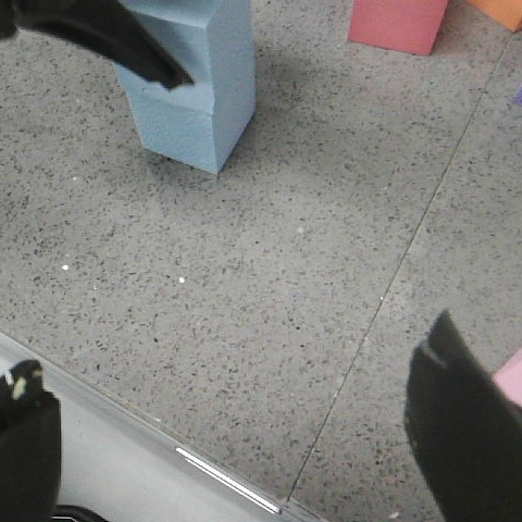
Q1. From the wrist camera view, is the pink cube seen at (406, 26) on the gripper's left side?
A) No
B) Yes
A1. A)

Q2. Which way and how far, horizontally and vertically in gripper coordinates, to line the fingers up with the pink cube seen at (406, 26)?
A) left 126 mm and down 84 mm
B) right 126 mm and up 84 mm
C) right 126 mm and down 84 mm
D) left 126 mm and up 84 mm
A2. B)

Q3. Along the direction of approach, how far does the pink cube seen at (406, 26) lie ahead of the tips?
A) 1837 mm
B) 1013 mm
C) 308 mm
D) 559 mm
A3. C)

